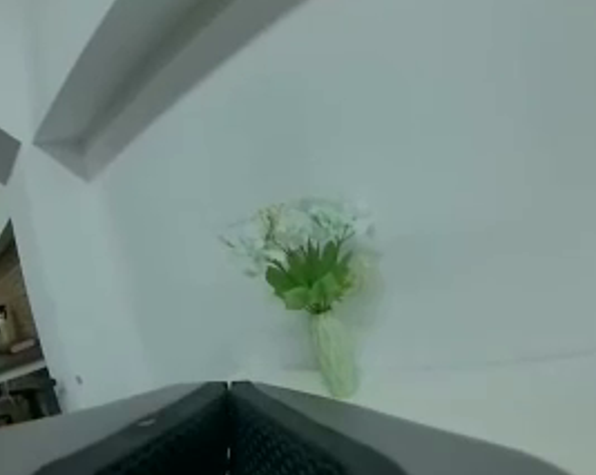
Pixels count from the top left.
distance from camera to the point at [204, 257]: 71.1 cm
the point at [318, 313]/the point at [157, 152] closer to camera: the point at [318, 313]
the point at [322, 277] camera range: 43.0 cm
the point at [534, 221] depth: 38.1 cm
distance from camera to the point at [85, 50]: 58.0 cm
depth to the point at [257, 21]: 52.4 cm
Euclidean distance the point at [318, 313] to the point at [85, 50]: 71.5 cm
